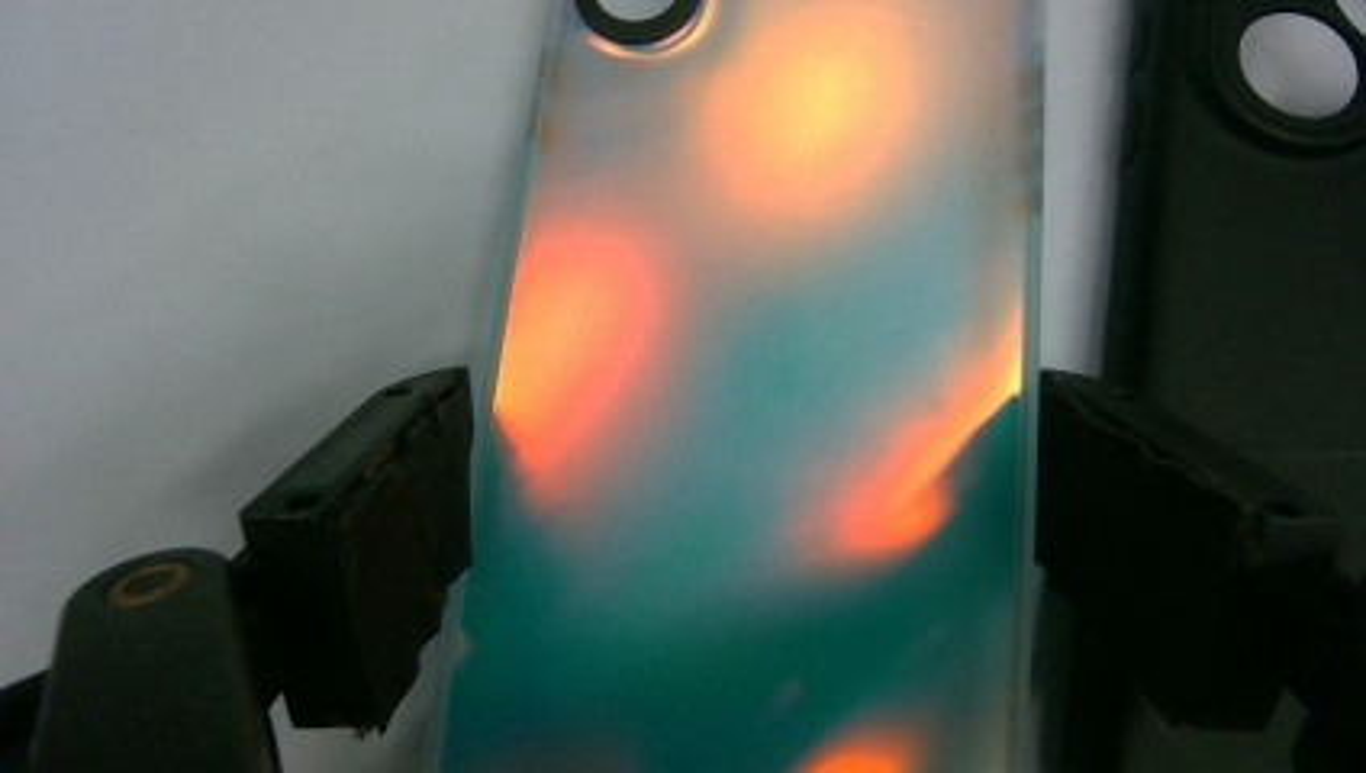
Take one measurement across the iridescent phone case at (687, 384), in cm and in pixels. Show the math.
True span ≈ 7.0 cm
Endpoints: (490, 382), (1018, 390)
Span in pixels = √((1018 - 490)² + (390 - 382)²) = 528 px
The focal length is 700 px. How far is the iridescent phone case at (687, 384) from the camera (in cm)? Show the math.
Distance from the camera = focal length · true span / span in pixels = 700 · 7.0 / 528 = 9.3 cm
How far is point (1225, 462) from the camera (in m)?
0.066
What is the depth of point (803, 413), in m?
0.089
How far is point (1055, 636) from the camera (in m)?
0.084
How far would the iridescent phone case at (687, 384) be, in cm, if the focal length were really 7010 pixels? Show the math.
Distance from the camera = focal length · true span / span in pixels = 7010 · 7.0 / 528 = 92.9 cm
